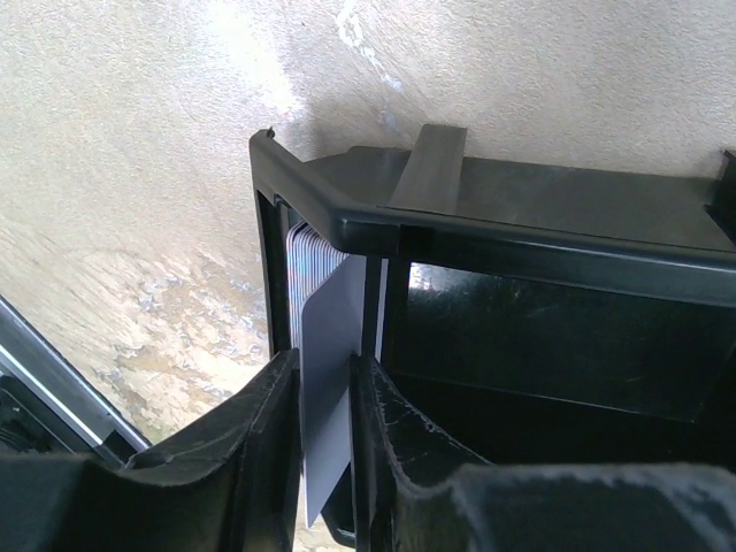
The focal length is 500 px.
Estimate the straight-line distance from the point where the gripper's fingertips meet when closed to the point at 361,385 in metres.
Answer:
0.039

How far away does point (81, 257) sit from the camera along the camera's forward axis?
22.6cm

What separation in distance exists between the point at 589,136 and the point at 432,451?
4.84 inches

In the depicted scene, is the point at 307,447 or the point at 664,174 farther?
the point at 664,174

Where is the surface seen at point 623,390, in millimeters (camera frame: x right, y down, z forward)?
(100, 45, 194)

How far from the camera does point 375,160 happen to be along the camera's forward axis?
0.513ft

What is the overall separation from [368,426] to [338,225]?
4.1cm

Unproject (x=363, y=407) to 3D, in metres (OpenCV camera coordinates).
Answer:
(-0.001, 0.026, 0.098)

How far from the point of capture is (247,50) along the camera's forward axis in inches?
6.45

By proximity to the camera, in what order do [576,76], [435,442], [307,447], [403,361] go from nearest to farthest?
[435,442] → [307,447] → [576,76] → [403,361]

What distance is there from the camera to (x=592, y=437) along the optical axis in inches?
7.45

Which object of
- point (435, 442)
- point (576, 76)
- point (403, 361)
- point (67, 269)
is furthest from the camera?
point (67, 269)

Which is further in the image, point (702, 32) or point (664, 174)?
point (664, 174)

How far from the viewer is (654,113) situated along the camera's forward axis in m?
0.151

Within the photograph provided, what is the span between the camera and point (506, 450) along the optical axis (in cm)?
18.3

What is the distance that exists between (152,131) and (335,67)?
0.253ft

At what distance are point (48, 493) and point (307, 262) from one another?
106 millimetres

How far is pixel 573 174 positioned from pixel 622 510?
14.1 centimetres

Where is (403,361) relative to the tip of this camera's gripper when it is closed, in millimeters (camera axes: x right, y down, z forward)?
(27, 11, 62)

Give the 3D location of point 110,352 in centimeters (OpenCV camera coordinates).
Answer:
(-13.7, 4.1, 25.7)

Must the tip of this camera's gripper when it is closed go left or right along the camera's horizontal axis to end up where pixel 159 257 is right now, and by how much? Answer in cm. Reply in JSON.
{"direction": "left", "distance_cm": 8.1}

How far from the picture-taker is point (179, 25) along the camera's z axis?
16.4 cm

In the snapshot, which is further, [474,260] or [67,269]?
[67,269]

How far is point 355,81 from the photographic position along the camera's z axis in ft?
0.533

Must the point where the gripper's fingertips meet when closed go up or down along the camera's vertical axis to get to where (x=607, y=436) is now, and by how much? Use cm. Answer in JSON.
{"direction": "down", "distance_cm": 3.6}

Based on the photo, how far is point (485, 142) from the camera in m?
0.165

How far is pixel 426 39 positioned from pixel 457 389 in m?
0.135
